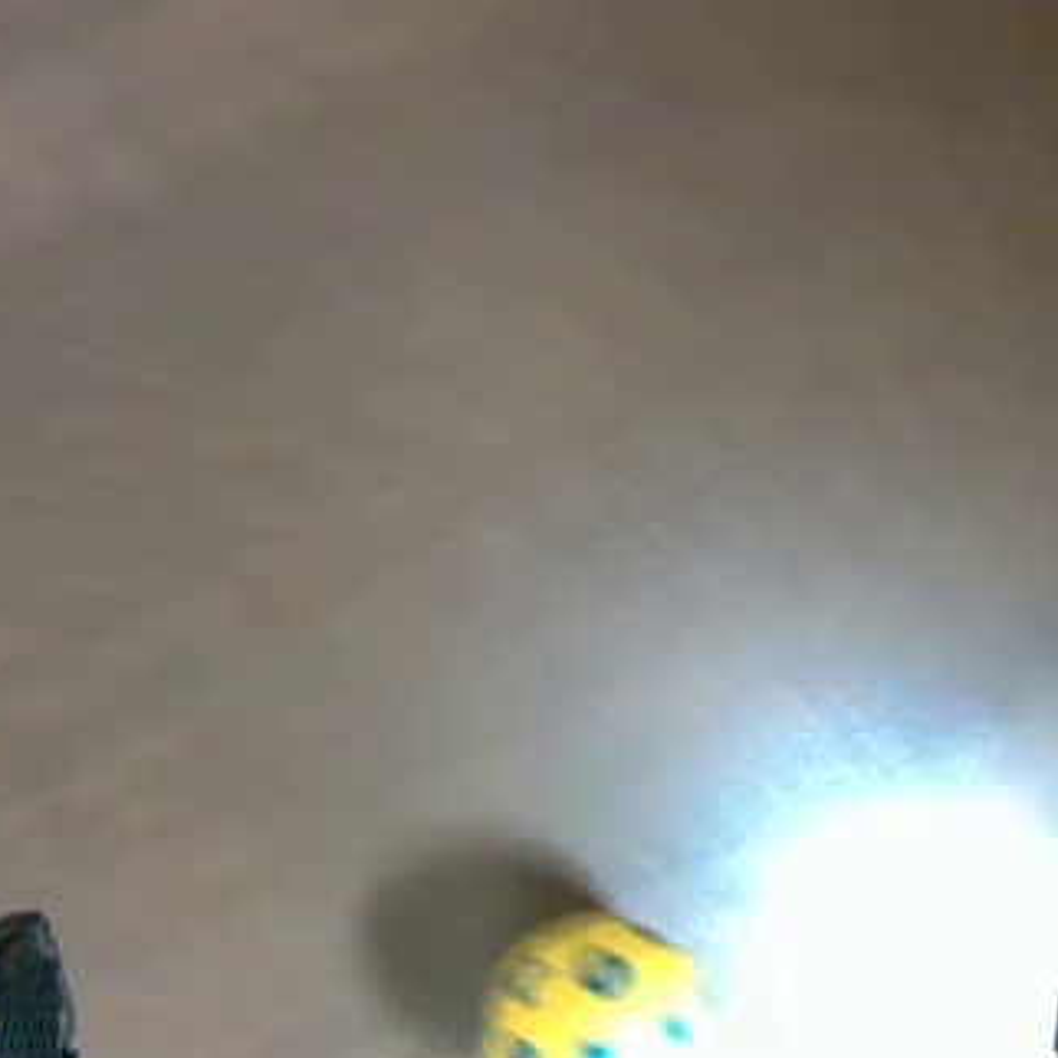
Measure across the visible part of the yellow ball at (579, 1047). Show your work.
Physical span ≈ 5.7 cm
Endpoints: (484, 1056), (693, 1037)
Apparent span = √((693 − 484)² + (1056 − 1037)²) = 210 px
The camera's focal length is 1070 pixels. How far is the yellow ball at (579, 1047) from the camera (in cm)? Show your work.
Distance from the camera = focal length × physical span ÷ apparent span = 1070 × 5.7 ÷ 210 = 29.0 cm
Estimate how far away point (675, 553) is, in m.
0.334
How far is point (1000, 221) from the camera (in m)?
0.359
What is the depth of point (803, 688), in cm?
34.7
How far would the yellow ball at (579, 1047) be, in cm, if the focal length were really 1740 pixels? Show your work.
Distance from the camera = focal length × physical span ÷ apparent span = 1740 × 5.7 ÷ 210 = 47.2 cm
